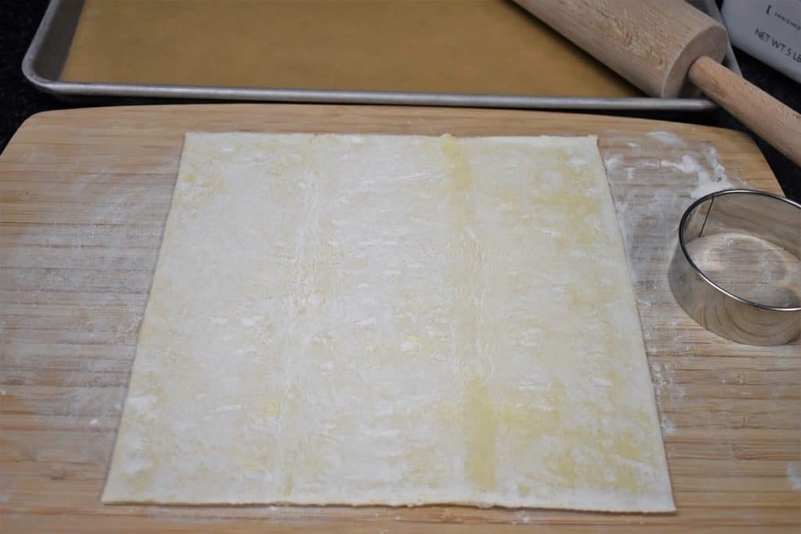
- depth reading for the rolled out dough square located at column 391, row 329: 58 centimeters
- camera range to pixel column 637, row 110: 69 centimeters
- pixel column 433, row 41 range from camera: 77 centimeters
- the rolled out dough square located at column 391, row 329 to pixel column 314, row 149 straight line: 13 centimeters
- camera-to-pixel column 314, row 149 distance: 65 centimeters
